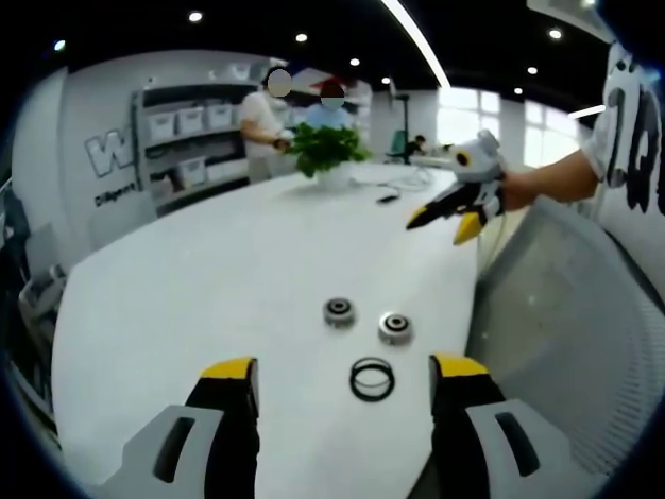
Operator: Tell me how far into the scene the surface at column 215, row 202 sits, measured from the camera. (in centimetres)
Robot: 95.9 centimetres
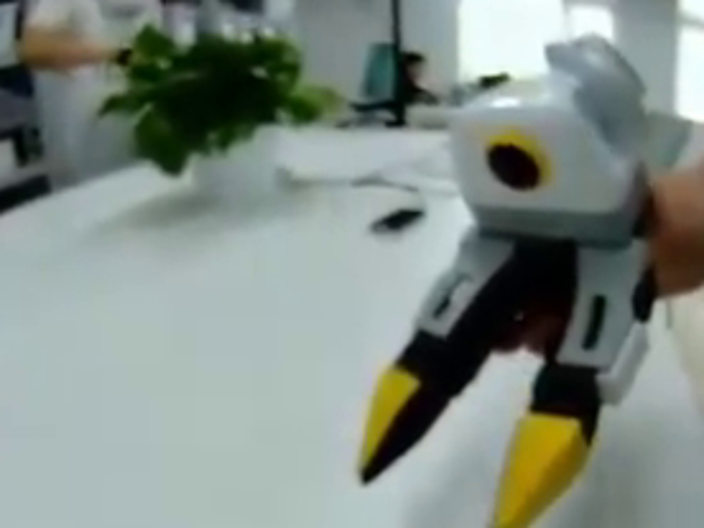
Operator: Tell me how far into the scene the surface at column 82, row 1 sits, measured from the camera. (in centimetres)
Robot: 126.9 centimetres
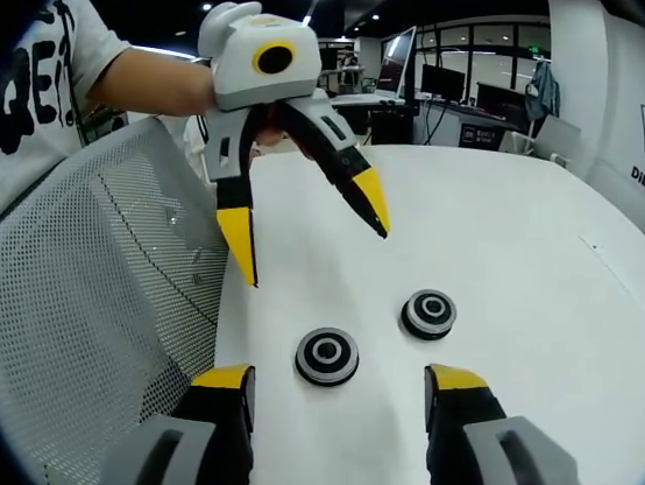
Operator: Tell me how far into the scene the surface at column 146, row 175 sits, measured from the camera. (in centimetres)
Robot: 20.6 centimetres
